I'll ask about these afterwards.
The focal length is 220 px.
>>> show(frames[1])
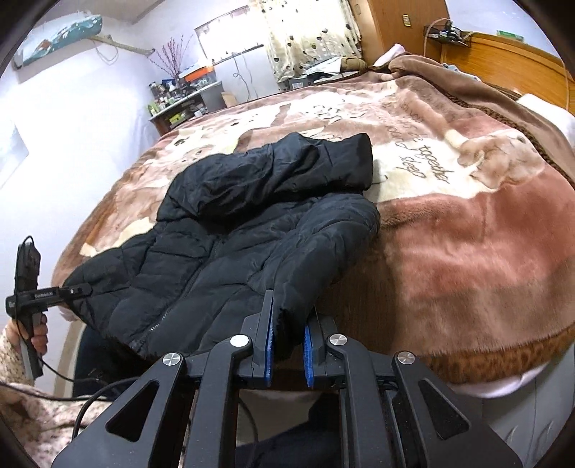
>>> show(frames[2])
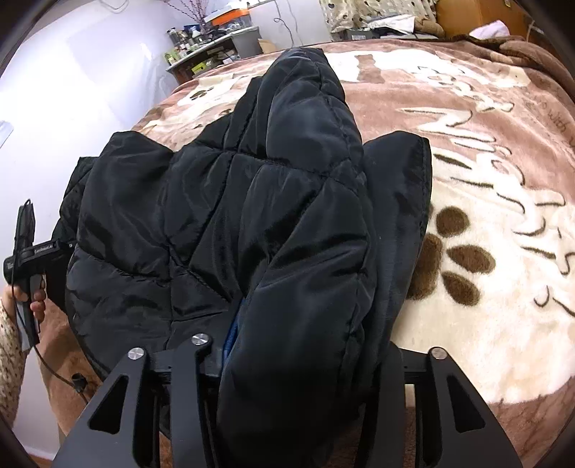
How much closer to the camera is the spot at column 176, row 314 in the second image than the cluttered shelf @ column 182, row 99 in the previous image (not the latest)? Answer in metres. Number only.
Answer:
1.53
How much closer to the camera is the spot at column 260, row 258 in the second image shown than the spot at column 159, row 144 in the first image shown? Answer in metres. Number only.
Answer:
1.04
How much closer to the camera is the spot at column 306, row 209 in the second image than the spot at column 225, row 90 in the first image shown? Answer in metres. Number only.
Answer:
1.82
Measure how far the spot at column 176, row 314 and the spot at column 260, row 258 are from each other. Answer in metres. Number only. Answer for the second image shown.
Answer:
0.07
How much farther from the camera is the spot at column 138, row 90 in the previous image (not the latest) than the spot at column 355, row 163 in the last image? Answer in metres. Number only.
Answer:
1.45
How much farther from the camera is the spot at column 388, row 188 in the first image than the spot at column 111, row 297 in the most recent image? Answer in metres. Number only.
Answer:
0.25
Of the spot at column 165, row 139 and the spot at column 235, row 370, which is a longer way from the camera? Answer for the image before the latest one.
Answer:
spot at column 165, row 139
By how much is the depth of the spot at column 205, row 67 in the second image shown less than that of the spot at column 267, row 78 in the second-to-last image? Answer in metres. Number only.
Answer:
0.46
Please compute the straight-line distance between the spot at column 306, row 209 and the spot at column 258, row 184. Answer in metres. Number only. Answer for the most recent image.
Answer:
0.03
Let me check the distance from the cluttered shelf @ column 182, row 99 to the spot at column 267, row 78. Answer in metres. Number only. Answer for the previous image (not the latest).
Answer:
0.87
